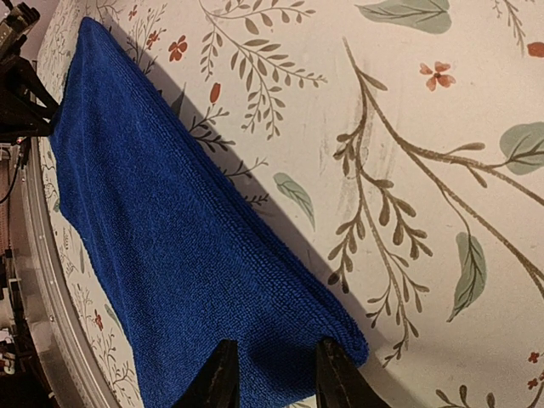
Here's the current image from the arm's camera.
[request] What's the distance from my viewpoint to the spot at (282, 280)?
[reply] 9.7 centimetres
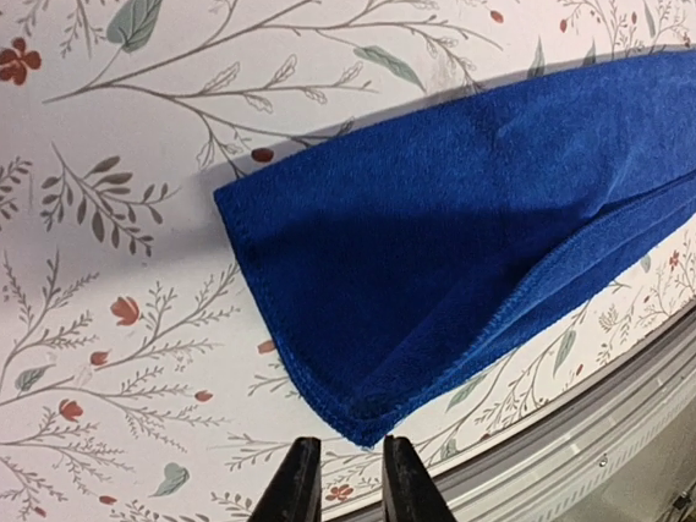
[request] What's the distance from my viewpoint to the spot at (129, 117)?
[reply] 12.8 centimetres
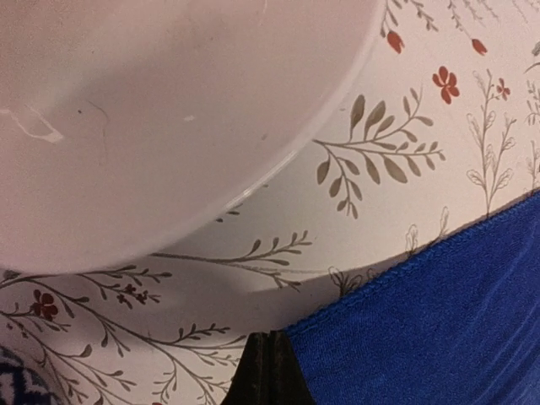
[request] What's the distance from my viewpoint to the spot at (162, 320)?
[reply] 10.3 centimetres
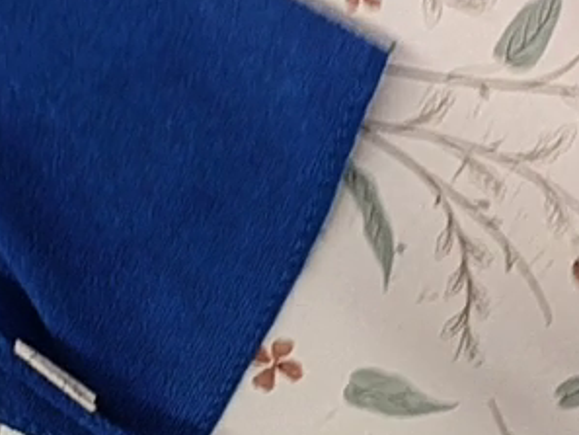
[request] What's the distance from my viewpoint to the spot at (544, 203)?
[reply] 17.8 centimetres
